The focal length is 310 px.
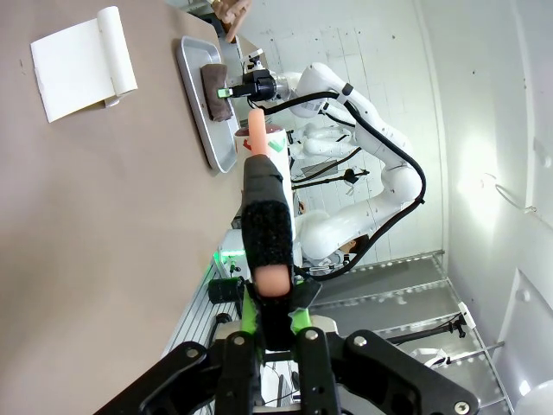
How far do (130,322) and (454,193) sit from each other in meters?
3.957

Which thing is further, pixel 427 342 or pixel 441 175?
pixel 441 175

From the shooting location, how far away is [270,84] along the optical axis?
806mm

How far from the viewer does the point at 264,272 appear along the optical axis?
0.118 m

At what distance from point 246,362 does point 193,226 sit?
53.9cm

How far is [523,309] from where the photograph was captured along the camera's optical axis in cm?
231.0

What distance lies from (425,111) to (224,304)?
3513 millimetres

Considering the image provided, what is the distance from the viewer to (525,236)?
7.268ft

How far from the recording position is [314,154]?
2184mm

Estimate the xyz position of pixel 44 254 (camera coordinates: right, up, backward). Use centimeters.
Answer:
(-24.0, -3.2, -24.8)

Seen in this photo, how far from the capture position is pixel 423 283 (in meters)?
3.925

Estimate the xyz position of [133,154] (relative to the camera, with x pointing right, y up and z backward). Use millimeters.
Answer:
(-229, 105, -433)

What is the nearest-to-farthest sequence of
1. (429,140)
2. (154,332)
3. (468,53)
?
(154,332) < (468,53) < (429,140)

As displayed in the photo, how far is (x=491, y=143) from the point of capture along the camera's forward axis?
2522mm

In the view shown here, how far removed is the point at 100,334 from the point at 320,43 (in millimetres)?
3952

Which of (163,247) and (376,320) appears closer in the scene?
(163,247)

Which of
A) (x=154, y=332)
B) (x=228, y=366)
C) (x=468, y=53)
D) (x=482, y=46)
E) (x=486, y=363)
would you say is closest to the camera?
(x=228, y=366)

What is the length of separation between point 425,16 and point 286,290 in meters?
4.141

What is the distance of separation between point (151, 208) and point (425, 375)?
466 millimetres

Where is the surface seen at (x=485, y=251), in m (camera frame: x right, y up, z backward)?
(2.247, -0.316, -2.966)

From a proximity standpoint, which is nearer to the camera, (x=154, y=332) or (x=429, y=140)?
(x=154, y=332)

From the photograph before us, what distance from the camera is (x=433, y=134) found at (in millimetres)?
3495

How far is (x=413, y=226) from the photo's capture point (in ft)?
13.415
